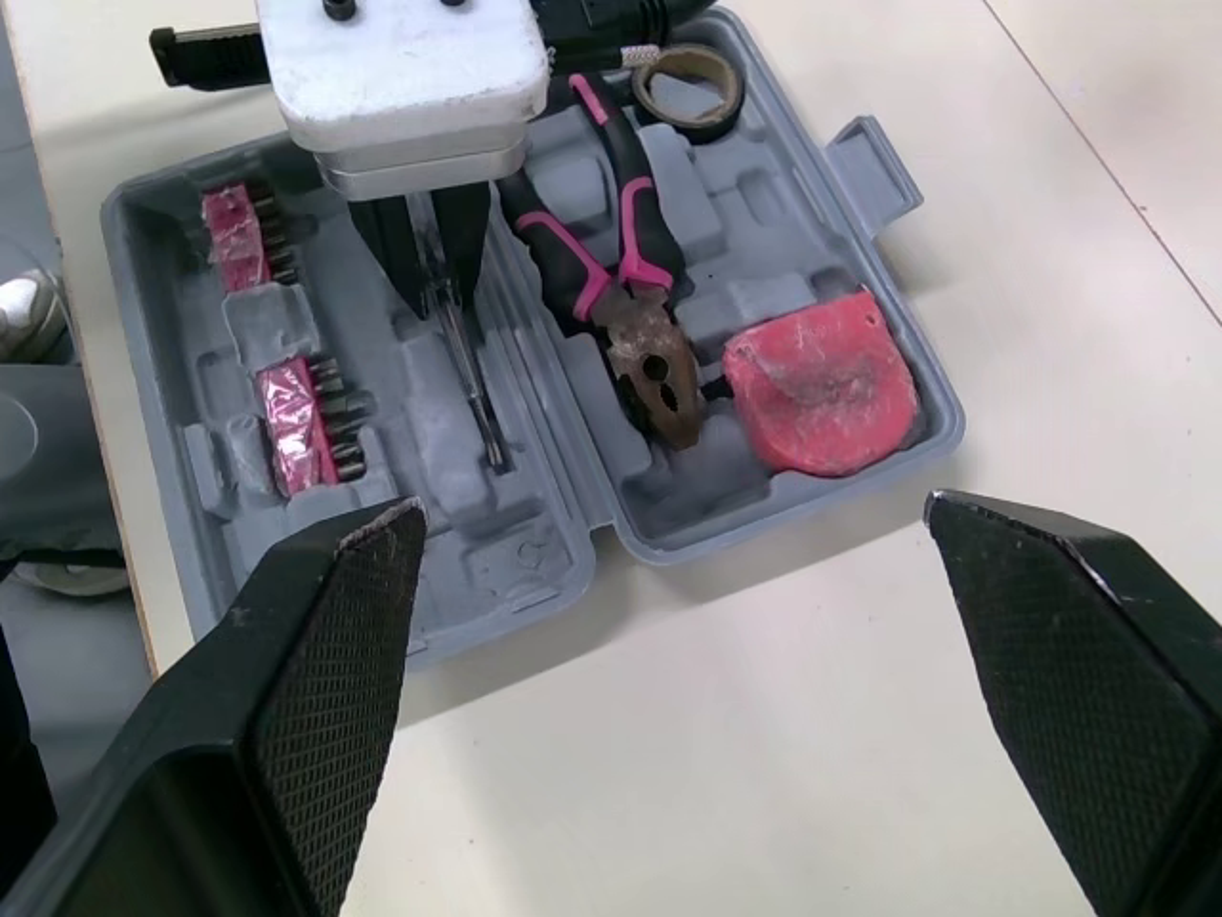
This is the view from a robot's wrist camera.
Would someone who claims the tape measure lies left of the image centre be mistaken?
yes
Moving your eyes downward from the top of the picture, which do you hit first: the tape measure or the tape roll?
the tape roll
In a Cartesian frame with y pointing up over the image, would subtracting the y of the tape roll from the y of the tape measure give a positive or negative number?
negative
